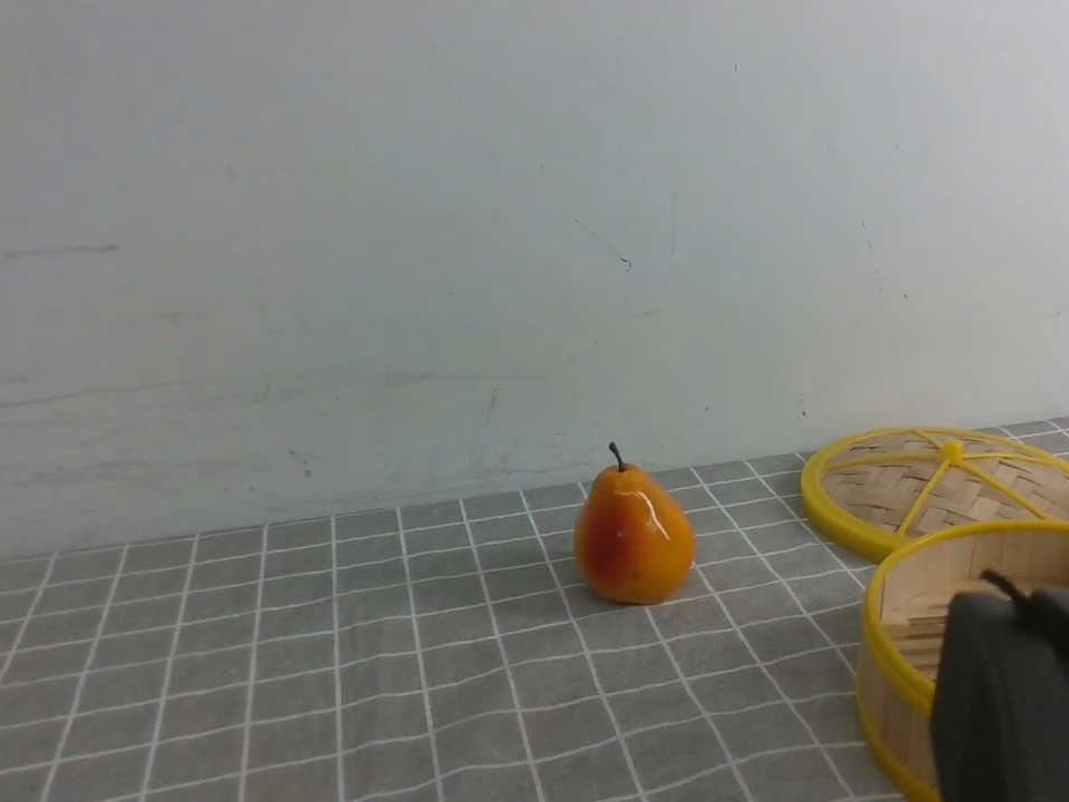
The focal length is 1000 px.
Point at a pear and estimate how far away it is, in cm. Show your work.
Position in the image: (633, 541)
Opposite edges: (609, 600), (659, 486)
Apparent size = sqrt((659 - 609)**2 + (600 - 486)**2) = 124 px
Actual size ~ 7.8 cm
Depth = focal length * actual size / apparent size = 1000 * 7.8 / 124 = 62.9 cm
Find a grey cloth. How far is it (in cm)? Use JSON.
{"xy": [349, 668], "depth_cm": 59.2}
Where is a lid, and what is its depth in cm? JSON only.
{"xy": [950, 490], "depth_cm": 74.1}
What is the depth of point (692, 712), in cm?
55.2
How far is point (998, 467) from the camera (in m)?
0.76
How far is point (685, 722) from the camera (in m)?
0.55
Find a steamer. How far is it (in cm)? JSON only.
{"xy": [892, 712], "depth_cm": 47.6}
